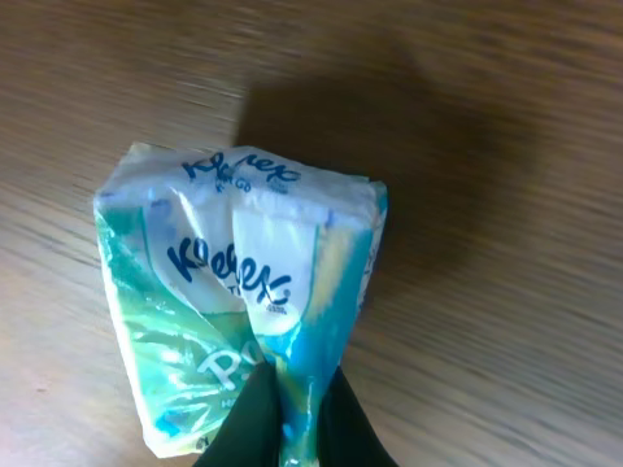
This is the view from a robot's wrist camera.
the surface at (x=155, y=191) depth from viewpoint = 3.0 in
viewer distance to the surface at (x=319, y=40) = 3.1 in
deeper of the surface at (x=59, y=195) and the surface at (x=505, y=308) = the surface at (x=59, y=195)
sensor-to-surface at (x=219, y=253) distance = 3.0 in
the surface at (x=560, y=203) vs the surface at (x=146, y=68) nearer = the surface at (x=560, y=203)
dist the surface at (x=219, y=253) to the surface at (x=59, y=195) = 3.4 in
